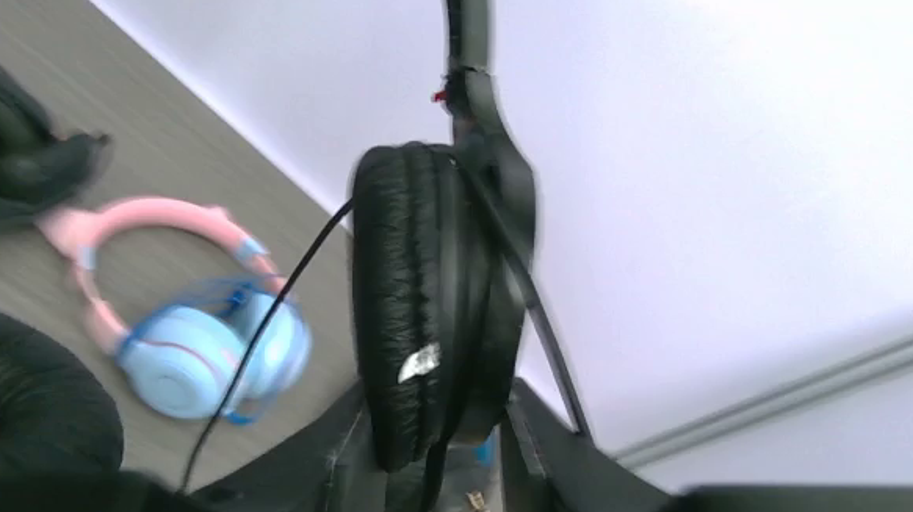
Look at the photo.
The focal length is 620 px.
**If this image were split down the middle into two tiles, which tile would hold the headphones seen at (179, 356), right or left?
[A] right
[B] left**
B

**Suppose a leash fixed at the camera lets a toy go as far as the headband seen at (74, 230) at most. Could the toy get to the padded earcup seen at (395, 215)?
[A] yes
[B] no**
A

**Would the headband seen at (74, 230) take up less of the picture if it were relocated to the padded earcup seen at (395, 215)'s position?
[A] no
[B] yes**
A

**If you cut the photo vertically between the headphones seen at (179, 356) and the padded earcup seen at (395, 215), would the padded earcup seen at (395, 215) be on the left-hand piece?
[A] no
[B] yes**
A

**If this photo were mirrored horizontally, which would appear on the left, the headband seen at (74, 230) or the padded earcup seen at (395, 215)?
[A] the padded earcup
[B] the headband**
A

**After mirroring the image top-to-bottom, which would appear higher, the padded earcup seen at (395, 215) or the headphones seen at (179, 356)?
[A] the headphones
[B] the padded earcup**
A

